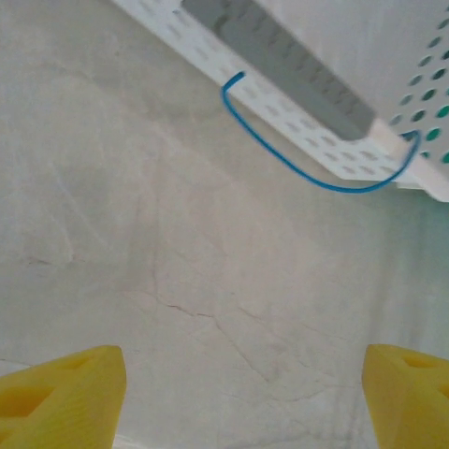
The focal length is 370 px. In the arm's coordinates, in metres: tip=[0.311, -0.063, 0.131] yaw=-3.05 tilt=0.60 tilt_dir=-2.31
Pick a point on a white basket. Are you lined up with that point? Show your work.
White basket: at (400, 51)
Where the gripper would land if lowered straight down: (145, 281)
Offset right in the picture ≈ 0.170 m
Offset up in the picture ≈ 0.141 m
Picture right, in the arm's axes = (cos(yaw), sin(yaw)) = (cos(-3.05), sin(-3.05)) = (-0.996, -0.091)
Picture up, in the arm's axes = (-sin(yaw), cos(yaw)) = (0.091, -0.996)
Move = offset right * picture right + offset up * picture up = 0.170 * (-0.996, -0.091) + 0.141 * (0.091, -0.996) = (-0.156, -0.156) m
New position = tip + move = (0.311, -0.063) + (-0.156, -0.156) = (0.155, -0.219) m
Distance to move = sqrt((-0.156)^2 + (-0.156)^2) = 0.221 m
Lined up (within 0.02 m)? 0.221 >= 0.02, so no
